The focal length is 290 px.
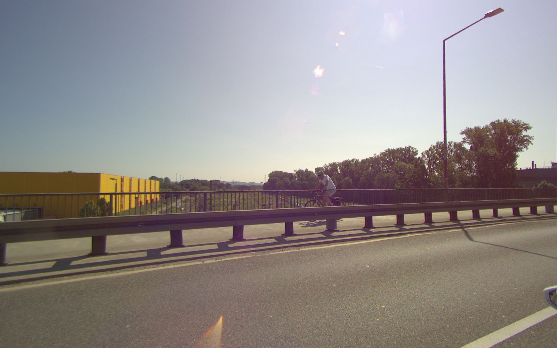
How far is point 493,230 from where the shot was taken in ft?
26.9

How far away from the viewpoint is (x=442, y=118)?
1466 centimetres

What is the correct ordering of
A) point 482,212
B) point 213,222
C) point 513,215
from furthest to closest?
point 482,212 → point 513,215 → point 213,222

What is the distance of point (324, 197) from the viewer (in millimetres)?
10108

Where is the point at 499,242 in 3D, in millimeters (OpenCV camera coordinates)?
(5045, 1477, 6569)

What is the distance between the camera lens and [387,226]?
813cm

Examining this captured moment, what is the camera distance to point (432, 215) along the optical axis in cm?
1043

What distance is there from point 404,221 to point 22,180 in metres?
99.3

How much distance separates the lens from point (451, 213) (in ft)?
32.9

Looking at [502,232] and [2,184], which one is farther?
[2,184]

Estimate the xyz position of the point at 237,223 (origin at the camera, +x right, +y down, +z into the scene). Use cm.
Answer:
(-93, 97, 611)

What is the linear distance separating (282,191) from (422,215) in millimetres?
4777

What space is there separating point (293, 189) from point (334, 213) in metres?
3.07

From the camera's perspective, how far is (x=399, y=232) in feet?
25.1

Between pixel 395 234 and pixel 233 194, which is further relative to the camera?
pixel 233 194

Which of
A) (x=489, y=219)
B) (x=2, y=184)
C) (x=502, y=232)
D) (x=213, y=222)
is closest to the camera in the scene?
(x=213, y=222)

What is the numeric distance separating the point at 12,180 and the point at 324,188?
9825 cm

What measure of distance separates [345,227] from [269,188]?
10.0ft

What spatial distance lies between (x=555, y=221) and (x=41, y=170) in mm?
100655

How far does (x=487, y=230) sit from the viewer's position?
8.24m

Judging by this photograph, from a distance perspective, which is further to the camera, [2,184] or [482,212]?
[2,184]

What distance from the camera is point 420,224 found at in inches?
341

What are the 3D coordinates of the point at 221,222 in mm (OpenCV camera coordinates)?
(-1225, 930, 5909)
